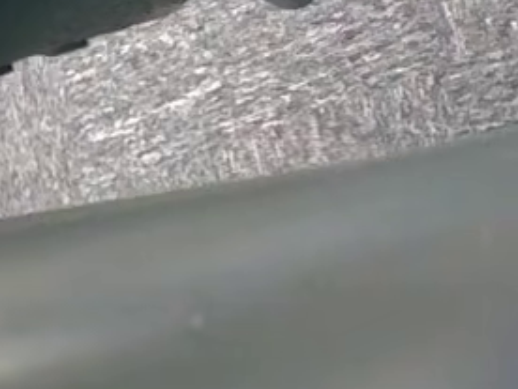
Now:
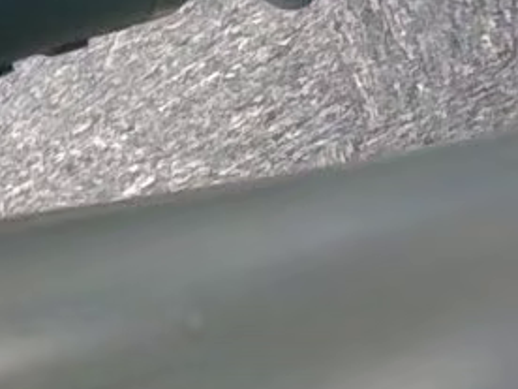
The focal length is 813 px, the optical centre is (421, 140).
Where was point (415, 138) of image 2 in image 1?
[502, 79]
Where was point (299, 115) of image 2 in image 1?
[381, 38]
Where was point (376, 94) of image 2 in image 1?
[465, 27]
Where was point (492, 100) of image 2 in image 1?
out of view
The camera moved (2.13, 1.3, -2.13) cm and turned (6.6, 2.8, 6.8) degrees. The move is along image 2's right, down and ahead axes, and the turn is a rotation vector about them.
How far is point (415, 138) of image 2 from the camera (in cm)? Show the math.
In image 1: (502, 79)
Lens distortion: small
With the camera's turn undone = (502, 79) rotated by (-6.6, -2.8, -6.8) degrees = (460, 166)
Disparity in x = 460 - 415 = 45 px
Pixels from centre = 460 - 421 = 39 px
Depth = (focal length * move right - pixels from centre * move ahead) / disparity = (813 * 2.13 - 39 * (-2.13)) / 45 = (1731.69 - (-83.07)) / 45 = 1814.76 / 45 = 40.3 cm
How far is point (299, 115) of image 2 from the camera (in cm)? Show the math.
In image 1: (381, 38)
Lens distortion: small
With the camera's turn undone = (381, 38) rotated by (-6.6, -2.8, -6.8) degrees = (335, 140)
Disparity in x = 335 - 299 = 36 px
Pixels from centre = 335 - 421 = -86 px
Depth = (focal length * move right - pixels from centre * move ahead) / disparity = (813 * 2.13 - (-86) * (-2.13)) / 36 = (1731.69 - 183.18) / 36 = 1548.51 / 36 = 43.0 cm
